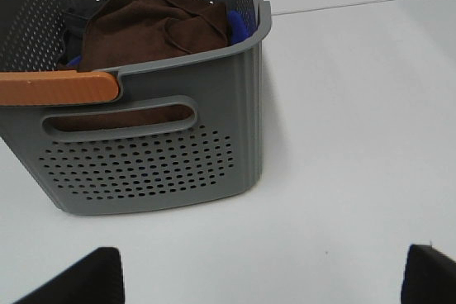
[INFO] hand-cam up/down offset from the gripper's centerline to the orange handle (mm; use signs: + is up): +22
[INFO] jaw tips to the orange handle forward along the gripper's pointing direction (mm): 187
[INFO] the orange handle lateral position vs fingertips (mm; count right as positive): -139
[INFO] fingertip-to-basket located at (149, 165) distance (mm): 278
